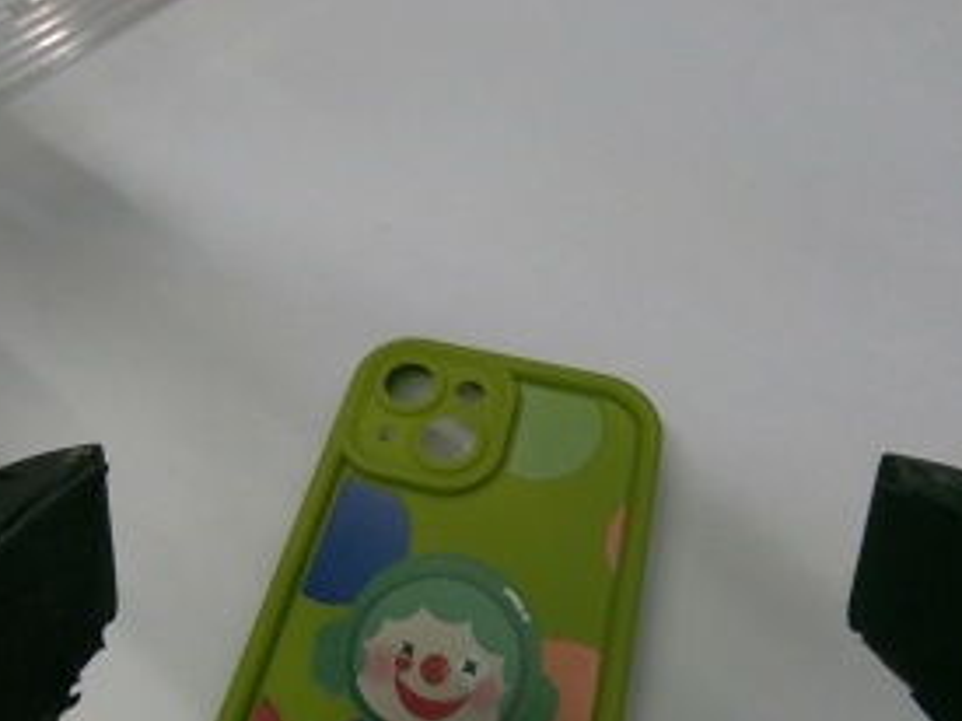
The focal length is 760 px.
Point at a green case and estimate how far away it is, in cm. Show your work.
Position in the image: (425, 705)
Edge pixels: (275, 580), (635, 632)
Span in pixels = √((635 − 275)² + (632 − 580)²) = 364 px
True span ≈ 7.5 cm
Depth = focal length × true span ÷ span in pixels = 760 × 7.5 ÷ 364 = 15.7 cm
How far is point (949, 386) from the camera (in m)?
0.19
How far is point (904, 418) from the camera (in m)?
0.18
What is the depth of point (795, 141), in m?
0.24
